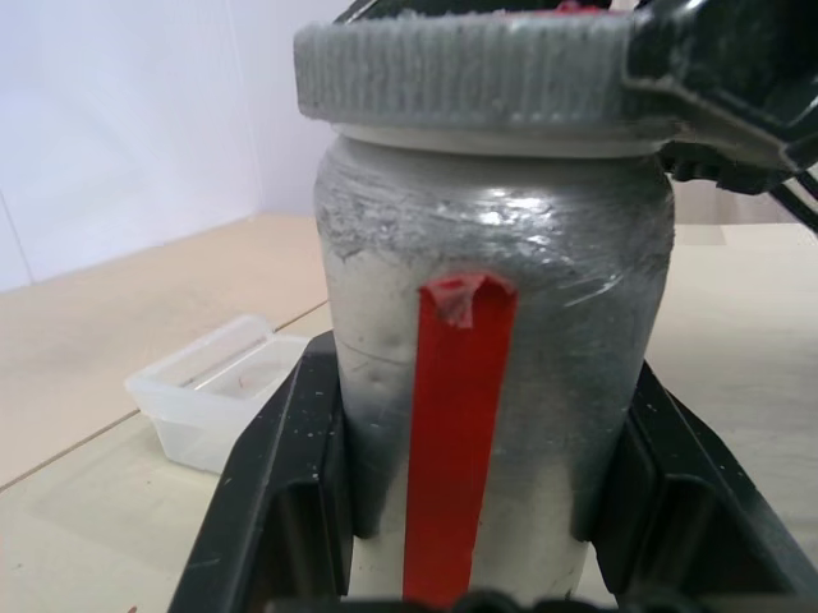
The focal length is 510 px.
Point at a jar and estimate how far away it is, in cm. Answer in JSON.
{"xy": [492, 383], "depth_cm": 5.6}
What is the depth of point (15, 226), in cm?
54.6
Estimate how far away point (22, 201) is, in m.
0.55
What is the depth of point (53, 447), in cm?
26.1
